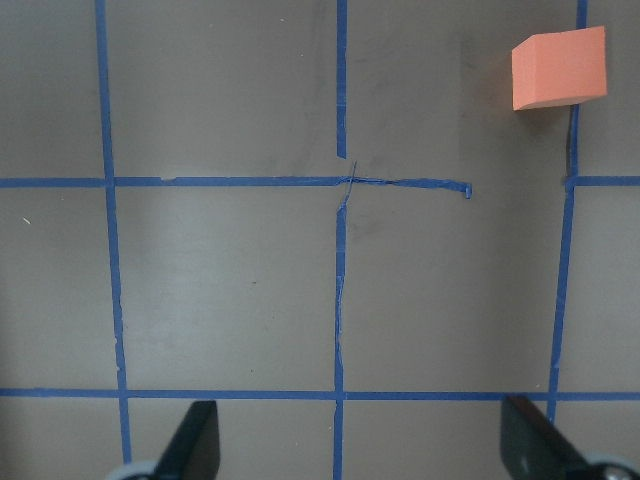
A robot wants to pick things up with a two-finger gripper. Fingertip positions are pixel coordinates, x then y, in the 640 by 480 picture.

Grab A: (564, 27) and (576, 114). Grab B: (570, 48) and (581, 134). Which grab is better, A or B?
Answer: A

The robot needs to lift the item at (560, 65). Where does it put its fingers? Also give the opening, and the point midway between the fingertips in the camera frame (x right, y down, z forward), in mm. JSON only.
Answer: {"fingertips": [[552, 113], [561, 28]], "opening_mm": 79, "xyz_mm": [223, -161, 438]}

